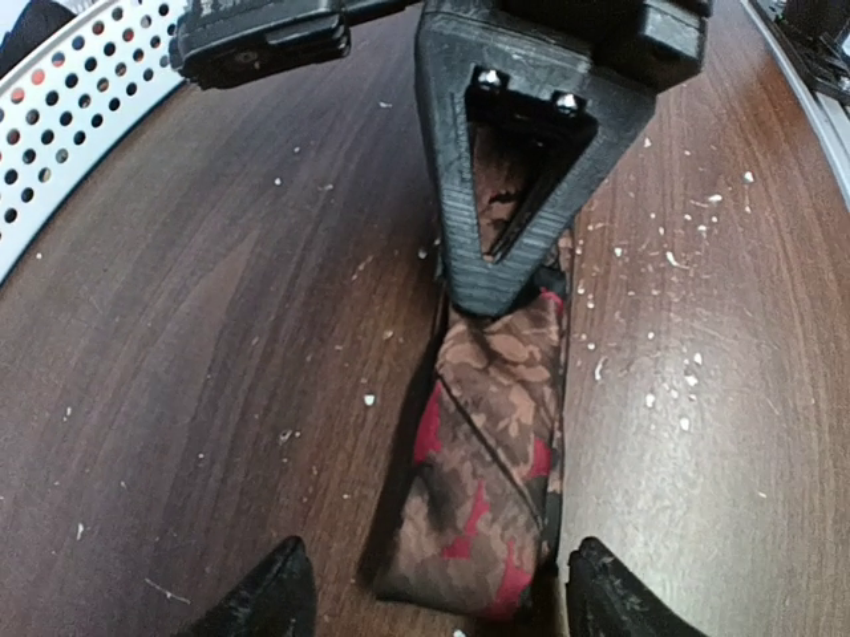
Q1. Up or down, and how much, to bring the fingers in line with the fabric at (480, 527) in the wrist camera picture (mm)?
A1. up: 10 millimeters

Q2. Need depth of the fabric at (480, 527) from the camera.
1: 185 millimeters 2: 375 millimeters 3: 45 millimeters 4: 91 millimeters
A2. 4

